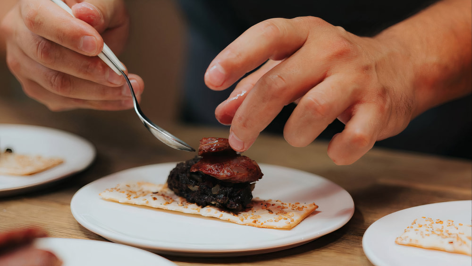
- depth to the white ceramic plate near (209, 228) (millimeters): 405
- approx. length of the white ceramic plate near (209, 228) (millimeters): 197
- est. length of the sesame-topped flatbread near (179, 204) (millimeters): 162
